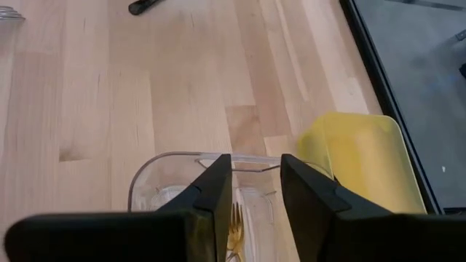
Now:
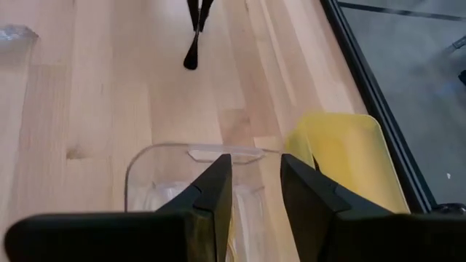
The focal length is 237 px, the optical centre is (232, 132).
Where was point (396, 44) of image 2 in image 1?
[399, 34]
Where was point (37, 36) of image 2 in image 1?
[23, 18]
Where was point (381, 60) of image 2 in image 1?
[383, 50]
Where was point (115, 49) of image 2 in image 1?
[112, 36]
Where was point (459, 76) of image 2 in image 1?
[459, 69]
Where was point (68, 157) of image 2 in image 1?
[61, 159]
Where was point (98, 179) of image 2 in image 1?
[96, 183]
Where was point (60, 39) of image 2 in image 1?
[49, 23]
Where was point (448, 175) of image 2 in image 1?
[443, 168]
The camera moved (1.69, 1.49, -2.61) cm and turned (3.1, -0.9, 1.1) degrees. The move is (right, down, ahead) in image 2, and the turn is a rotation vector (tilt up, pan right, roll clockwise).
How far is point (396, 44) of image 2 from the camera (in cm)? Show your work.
Same point in image 1: (399, 34)
Lens distortion: small
Corrected for the turn = (399, 34) rotated by (-3.1, 0.9, -1.1) degrees = (399, 45)
Shift in x = 399 - 396 = 3 px, too small to triangulate
Depth: about 231.2 cm
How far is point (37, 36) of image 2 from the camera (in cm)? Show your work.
Same point in image 1: (23, 18)
Lens distortion: small
Corrected for the turn = (23, 18) rotated by (-3.1, 0.9, -1.1) degrees = (32, 39)
Shift in x = 32 - 37 = -5 px, too small to triangulate
Depth: about 31.4 cm
